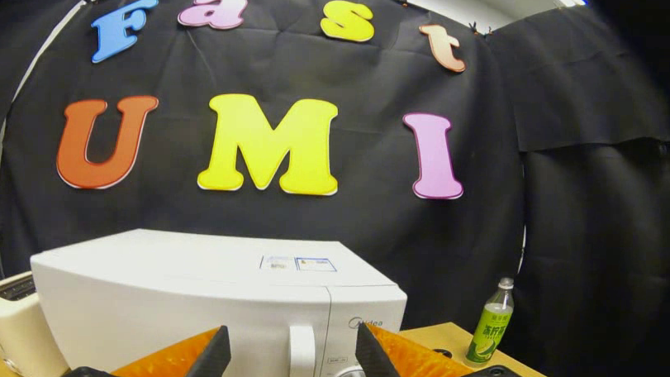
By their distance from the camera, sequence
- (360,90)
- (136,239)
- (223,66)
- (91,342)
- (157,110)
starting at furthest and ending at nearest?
(360,90) > (223,66) > (157,110) > (136,239) > (91,342)

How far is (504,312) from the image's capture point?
0.331m

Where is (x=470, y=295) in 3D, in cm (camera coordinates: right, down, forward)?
(44.9, 36.5, 70.2)

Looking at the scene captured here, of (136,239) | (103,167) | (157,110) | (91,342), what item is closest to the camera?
(91,342)

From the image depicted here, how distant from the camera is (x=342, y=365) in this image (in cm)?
19.7

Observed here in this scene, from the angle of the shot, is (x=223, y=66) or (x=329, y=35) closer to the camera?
(x=223, y=66)

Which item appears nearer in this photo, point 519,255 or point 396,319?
point 396,319

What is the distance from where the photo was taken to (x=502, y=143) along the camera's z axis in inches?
32.26

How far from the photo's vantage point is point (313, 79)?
69.7 cm

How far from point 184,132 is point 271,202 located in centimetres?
30.0

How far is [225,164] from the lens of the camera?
1.953ft

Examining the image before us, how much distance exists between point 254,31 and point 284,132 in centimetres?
40.9

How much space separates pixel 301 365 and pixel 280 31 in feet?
2.958

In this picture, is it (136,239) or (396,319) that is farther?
(136,239)

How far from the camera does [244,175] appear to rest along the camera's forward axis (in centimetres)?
60.8

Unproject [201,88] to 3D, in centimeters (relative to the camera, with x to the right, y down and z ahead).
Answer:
(-33.8, -31.7, 59.4)

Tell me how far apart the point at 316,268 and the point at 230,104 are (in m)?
0.541

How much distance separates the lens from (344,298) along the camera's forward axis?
20.1 centimetres

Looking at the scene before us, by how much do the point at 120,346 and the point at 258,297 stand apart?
165 millimetres

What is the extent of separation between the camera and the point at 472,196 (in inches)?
29.63

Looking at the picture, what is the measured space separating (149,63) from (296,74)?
1.424 ft

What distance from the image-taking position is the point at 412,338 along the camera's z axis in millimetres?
472

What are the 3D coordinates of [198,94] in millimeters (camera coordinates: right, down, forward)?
(-343, -293, 590)
